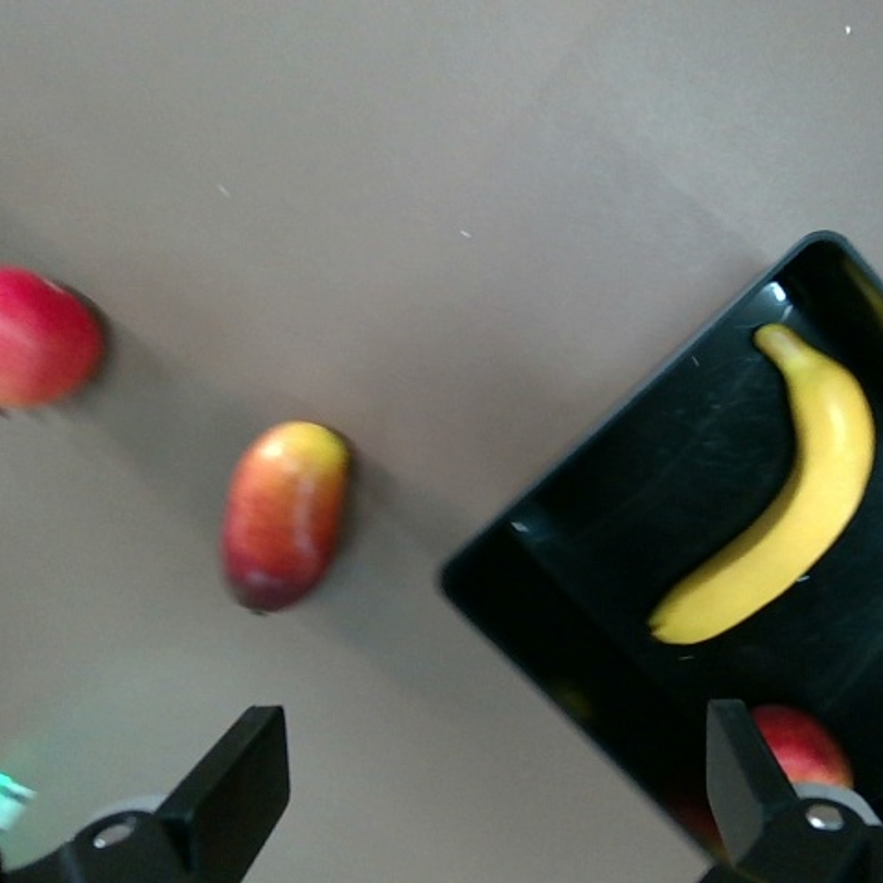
[request] Swiping on a touchscreen showing this image from the mango straight over to the banana, would the swipe go left or right?
[reply] right
[request] Moving the center of a region of interest from the pomegranate over to the mango, is the horizontal move to the right or left?
[reply] right
[request] For a person standing opposite the camera and facing it, which side of the apple is the pomegranate on from their point of view, right or left?
[reply] right
[request] Starting a slow upward pan at the bottom of the picture, which would a viewer see before the other: the banana or the apple?
[reply] the apple
[request] Scrolling through this picture from its upper end, which of the apple or the banana do you come across first?
[reply] the banana
